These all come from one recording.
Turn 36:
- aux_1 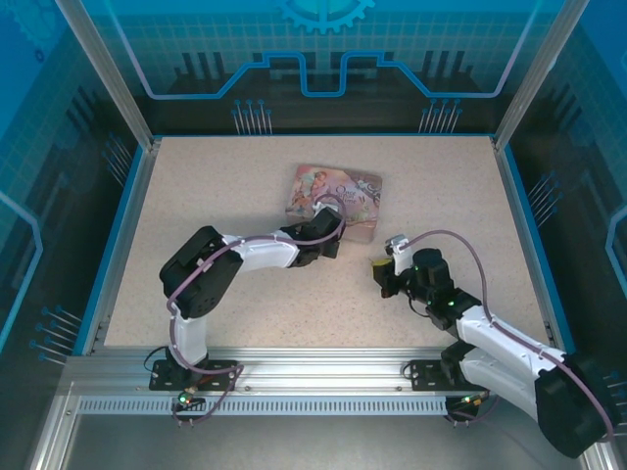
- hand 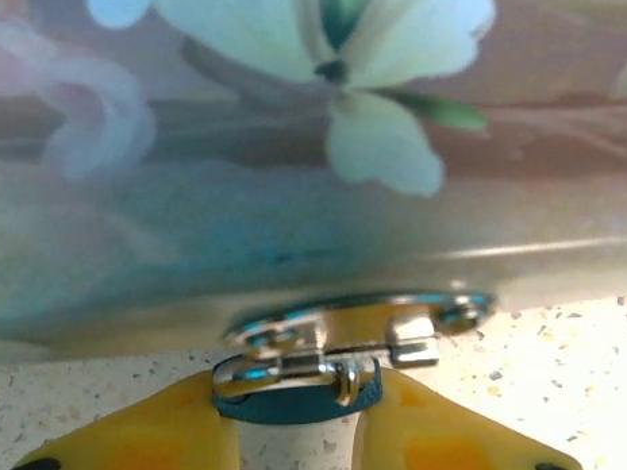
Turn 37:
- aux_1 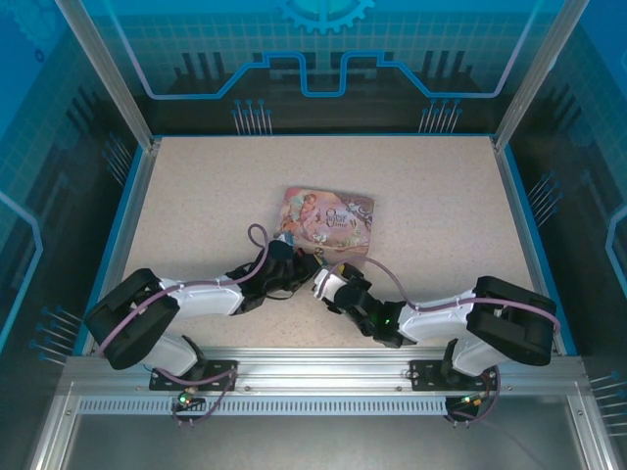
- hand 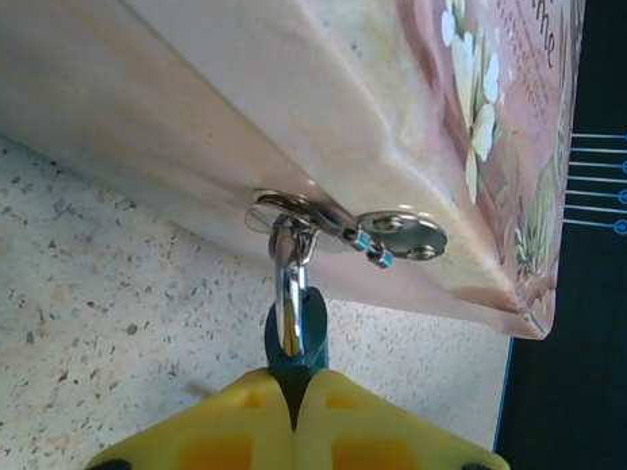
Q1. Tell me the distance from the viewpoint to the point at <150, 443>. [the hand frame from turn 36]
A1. 6.8 cm

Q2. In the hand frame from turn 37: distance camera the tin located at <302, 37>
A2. 5.4 cm

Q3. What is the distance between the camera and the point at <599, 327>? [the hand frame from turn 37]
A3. 63.0 cm

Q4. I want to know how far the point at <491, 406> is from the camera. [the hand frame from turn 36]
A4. 12.6 cm

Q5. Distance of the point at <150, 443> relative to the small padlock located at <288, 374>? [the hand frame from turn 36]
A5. 2.0 cm

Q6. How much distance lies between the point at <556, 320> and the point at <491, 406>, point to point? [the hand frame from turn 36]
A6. 2.6 cm

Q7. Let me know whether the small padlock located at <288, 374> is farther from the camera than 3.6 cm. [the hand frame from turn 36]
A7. yep

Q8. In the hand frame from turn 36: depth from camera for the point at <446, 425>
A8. 7.3 cm

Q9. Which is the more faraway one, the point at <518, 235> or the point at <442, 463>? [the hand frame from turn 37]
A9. the point at <518, 235>

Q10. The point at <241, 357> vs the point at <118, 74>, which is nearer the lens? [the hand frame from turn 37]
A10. the point at <118, 74>

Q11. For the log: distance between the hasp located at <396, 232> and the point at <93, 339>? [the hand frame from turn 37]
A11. 9.3 cm

